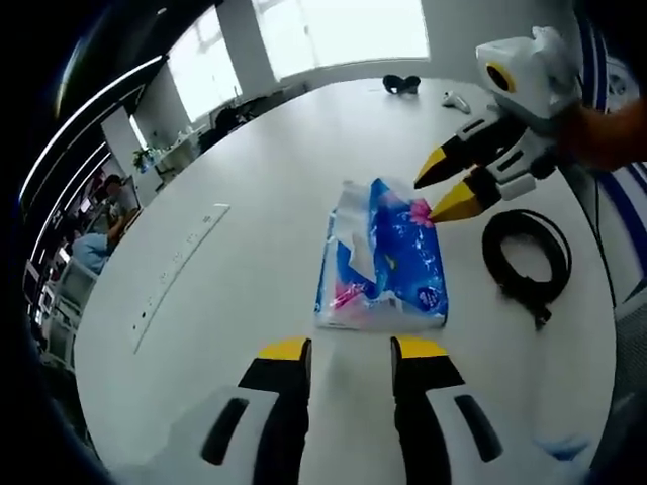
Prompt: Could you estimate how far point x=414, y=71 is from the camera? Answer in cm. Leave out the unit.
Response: 134.7

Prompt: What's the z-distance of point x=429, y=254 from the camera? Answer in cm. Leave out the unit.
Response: 17.0

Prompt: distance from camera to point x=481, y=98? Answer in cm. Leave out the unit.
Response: 57.9

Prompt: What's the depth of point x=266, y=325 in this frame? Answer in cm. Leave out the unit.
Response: 17.4

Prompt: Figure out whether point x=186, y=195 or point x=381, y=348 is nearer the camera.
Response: point x=381, y=348

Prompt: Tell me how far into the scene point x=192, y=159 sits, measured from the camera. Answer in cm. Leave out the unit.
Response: 225.5

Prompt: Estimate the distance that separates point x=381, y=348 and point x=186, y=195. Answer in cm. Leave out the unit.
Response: 56.9

